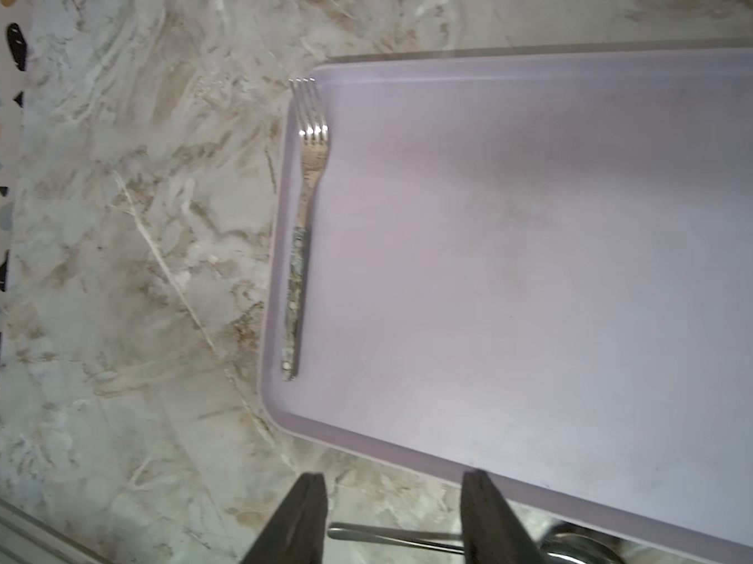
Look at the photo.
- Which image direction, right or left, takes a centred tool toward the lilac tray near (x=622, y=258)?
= right
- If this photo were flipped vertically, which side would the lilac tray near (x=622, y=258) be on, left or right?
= right
